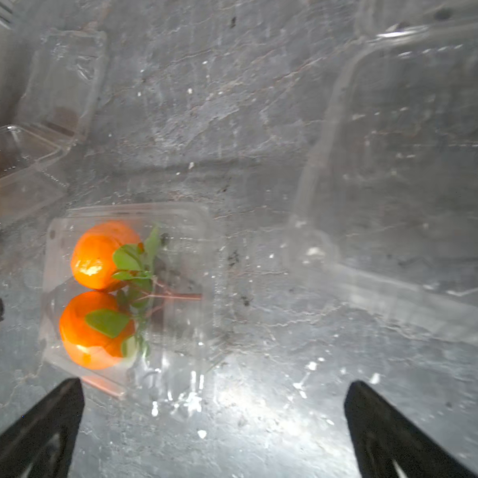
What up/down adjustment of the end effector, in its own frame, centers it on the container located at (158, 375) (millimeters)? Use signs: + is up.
-130
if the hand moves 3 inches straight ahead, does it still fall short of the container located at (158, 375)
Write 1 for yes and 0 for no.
1
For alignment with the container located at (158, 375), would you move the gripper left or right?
left
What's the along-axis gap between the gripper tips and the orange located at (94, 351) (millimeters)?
83
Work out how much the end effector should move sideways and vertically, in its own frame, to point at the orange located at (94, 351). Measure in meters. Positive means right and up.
[-0.094, -0.073]
